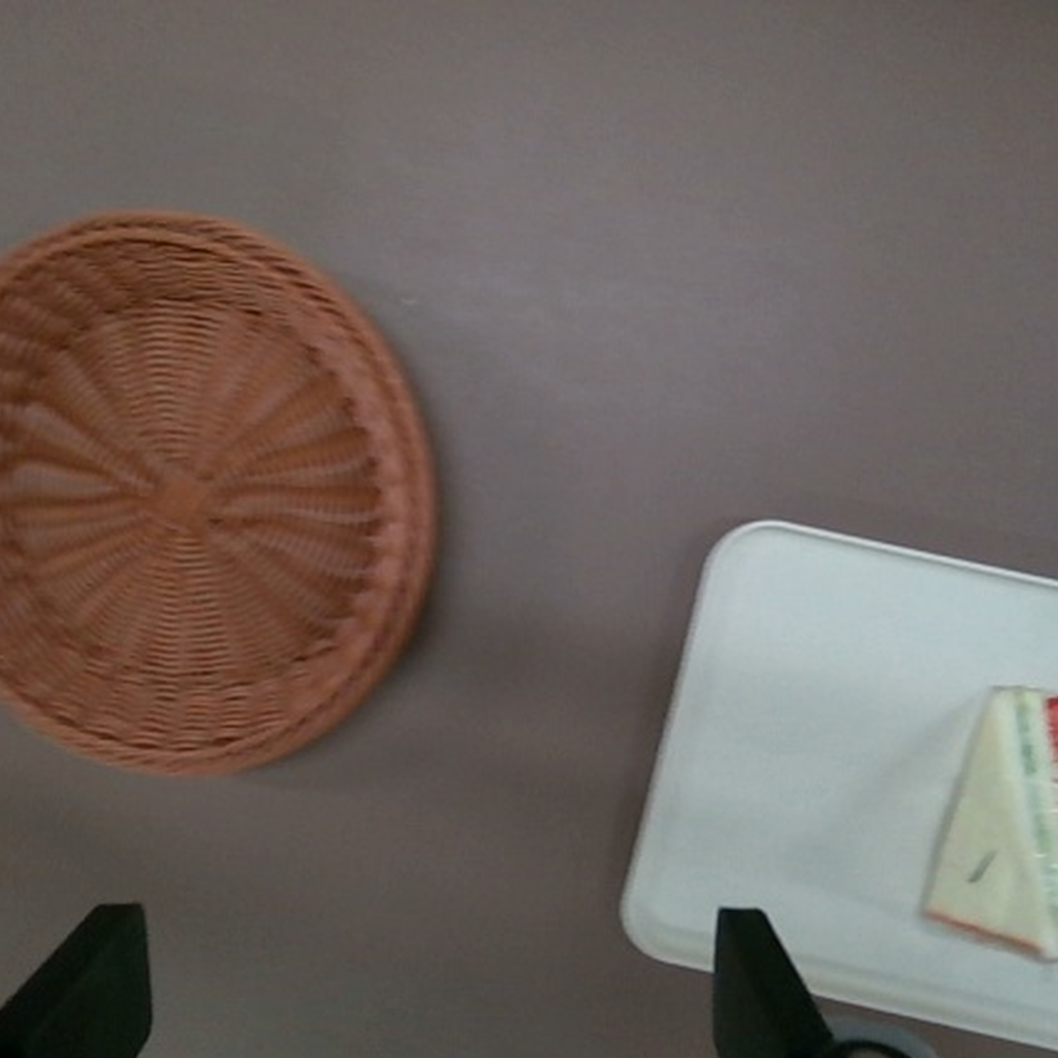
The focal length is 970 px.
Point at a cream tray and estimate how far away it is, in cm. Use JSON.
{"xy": [803, 721], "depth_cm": 54.3}
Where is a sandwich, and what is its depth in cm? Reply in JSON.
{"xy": [1029, 823], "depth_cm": 54.1}
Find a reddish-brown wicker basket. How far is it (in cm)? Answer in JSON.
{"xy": [165, 485], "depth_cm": 54.0}
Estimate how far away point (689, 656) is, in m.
0.542
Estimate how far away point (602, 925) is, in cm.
57.8
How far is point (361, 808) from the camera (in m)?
0.579
